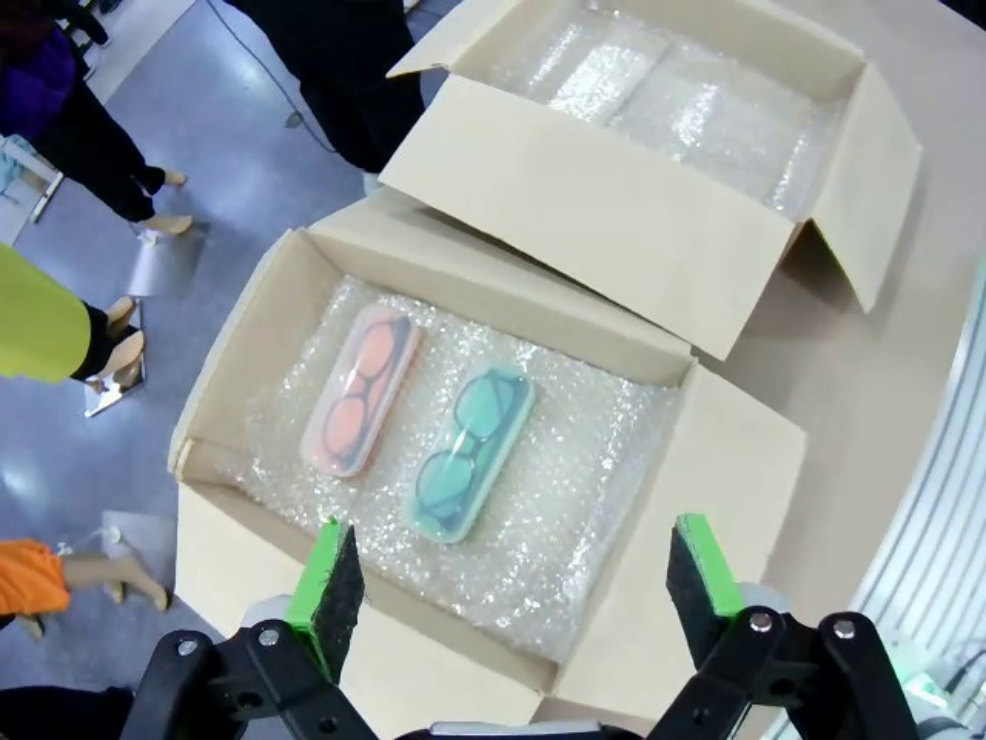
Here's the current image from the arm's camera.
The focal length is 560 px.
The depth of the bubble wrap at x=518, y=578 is 18 inches.
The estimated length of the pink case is 7 inches.
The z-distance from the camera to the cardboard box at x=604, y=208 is 17 inches.
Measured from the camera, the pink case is 21 inches away.
